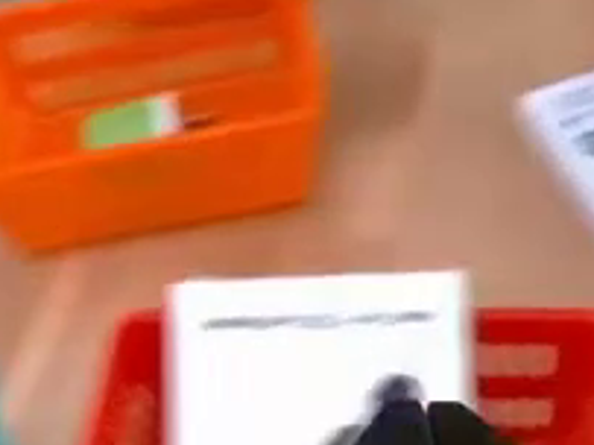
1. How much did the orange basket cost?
I can't tell the orange basket's price from the photo.
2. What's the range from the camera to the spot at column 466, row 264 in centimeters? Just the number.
37.1
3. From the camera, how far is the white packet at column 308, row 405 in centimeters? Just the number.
27.0
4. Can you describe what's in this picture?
It's a blurry view of a brown surface with an orange basket holding a small green and white item, a red container with a white rectangular item over it, another white item with dark markings at the right, and dark gripper parts at the bottom.
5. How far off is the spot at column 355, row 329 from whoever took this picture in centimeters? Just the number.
27.2
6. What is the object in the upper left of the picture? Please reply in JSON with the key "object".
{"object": "orange basket"}
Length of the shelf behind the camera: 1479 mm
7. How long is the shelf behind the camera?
The shelf behind the camera is 1479 mm long.
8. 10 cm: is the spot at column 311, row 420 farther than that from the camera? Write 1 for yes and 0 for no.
1
